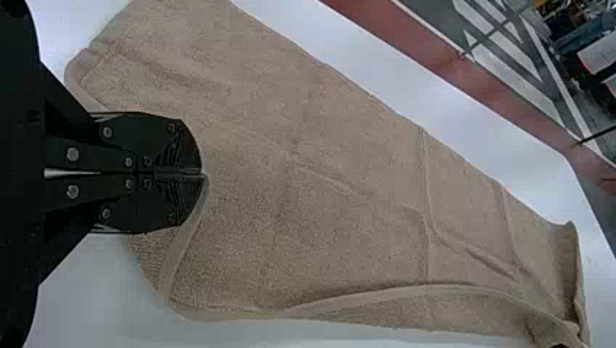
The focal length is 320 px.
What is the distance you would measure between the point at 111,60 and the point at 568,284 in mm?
739

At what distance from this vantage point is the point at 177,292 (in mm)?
213

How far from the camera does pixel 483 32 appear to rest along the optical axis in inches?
167.10

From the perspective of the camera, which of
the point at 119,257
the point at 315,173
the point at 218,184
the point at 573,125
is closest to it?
the point at 119,257

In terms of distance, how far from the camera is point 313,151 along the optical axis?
342 mm

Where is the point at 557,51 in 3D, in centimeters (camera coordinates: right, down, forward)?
(548.9, -268.1, 686.5)

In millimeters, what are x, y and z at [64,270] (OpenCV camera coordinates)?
(-146, 59, 186)

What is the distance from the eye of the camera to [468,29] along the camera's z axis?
3918 mm

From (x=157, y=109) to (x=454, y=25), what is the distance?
13.760 feet

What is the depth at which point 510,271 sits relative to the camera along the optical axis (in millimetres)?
460

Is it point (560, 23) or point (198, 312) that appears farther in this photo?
point (560, 23)

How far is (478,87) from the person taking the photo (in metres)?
3.214

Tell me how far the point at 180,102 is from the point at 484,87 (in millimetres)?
3719

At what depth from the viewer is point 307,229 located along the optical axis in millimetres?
294

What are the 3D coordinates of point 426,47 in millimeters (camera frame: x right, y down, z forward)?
(1092, -1164, 2891)

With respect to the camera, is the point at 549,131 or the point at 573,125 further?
the point at 573,125

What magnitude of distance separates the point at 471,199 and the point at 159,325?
1.496 ft

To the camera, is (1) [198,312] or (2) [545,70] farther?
(2) [545,70]

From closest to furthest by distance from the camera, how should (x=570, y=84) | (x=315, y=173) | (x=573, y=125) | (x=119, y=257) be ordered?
(x=119, y=257) → (x=315, y=173) → (x=573, y=125) → (x=570, y=84)

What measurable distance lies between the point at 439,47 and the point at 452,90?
2.866m

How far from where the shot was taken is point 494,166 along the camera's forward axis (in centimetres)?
59.2

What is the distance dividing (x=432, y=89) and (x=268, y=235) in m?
0.460

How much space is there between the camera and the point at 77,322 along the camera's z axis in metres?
0.179
